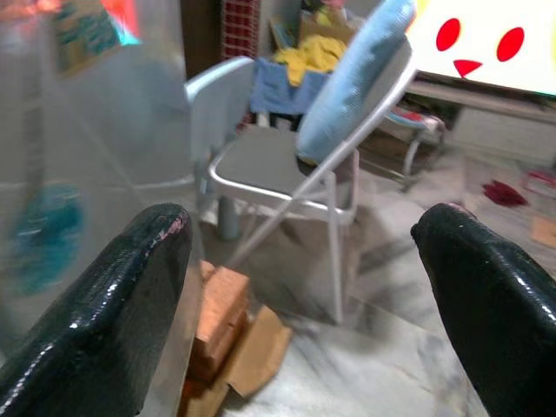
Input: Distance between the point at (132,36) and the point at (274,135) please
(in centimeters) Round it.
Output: About 68 centimeters.
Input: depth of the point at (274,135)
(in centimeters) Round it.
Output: About 109 centimeters.
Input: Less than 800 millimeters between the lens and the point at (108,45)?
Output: Yes.
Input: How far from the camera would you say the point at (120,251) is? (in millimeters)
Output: About 71 millimeters.
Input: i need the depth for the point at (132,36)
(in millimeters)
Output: About 439 millimeters.
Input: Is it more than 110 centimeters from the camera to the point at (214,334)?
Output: No.
